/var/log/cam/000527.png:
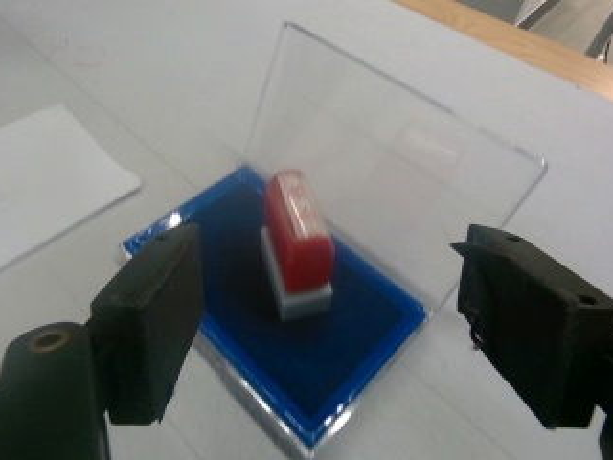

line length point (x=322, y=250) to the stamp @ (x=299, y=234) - 1.2cm
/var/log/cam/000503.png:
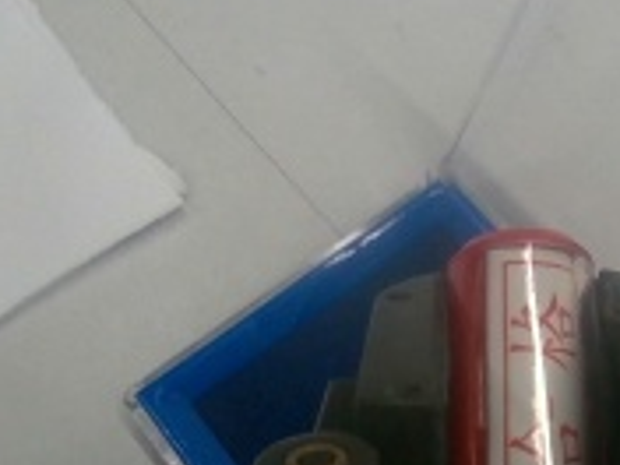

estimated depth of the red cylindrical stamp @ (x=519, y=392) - 8.5cm
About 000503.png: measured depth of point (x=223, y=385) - 15.9cm
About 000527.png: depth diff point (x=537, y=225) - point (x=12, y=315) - 6.0cm
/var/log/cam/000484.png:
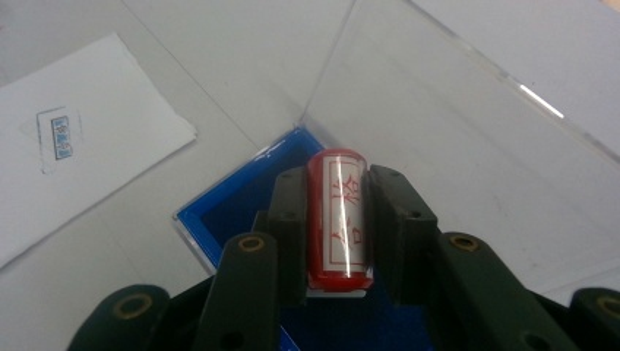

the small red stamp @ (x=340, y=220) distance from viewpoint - 9.0cm
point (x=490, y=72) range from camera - 22.5cm
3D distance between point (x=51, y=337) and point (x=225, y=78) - 16.8cm
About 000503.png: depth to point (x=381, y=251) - 16.9cm
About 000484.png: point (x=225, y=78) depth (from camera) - 21.3cm
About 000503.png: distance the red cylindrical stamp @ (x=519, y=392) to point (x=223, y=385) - 8.6cm
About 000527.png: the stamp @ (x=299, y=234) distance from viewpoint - 15.9cm
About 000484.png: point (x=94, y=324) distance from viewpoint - 5.2cm
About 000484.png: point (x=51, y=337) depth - 14.9cm
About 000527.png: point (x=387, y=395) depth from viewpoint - 19.0cm
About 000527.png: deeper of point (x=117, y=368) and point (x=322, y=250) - point (x=322, y=250)
